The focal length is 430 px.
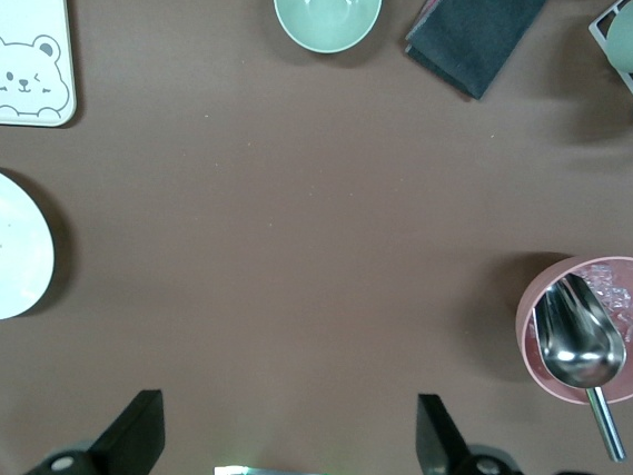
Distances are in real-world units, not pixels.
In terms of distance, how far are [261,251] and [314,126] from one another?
0.613ft

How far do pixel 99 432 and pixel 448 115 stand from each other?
72.2 centimetres

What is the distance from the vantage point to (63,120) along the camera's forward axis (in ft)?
1.885

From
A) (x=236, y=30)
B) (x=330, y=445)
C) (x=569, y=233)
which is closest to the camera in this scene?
(x=236, y=30)

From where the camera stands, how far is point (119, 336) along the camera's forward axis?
0.652 metres

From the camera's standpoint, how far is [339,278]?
61.4 centimetres

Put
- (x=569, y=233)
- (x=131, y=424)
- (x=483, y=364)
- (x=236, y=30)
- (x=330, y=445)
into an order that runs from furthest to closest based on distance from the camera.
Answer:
(x=330, y=445) > (x=483, y=364) > (x=569, y=233) > (x=236, y=30) > (x=131, y=424)

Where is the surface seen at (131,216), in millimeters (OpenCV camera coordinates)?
(-259, -30, 606)

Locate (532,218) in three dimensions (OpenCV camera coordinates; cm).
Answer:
(29.4, -2.6, 58.0)

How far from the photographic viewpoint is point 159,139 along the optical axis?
57.9 centimetres

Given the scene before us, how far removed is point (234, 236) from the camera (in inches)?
23.88

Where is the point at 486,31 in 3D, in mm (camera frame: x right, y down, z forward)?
(205, -247, 516)

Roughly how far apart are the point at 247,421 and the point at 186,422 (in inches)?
3.90

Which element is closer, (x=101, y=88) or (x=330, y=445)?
(x=101, y=88)

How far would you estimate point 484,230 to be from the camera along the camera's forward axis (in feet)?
1.927

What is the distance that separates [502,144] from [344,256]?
0.841ft

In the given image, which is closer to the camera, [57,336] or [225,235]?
[225,235]

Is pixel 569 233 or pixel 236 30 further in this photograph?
pixel 569 233

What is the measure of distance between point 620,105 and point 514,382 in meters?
0.409

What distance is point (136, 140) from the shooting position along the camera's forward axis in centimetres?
58.1

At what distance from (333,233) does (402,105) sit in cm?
19.1

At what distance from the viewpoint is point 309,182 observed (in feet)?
1.914

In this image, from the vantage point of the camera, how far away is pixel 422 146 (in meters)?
0.565
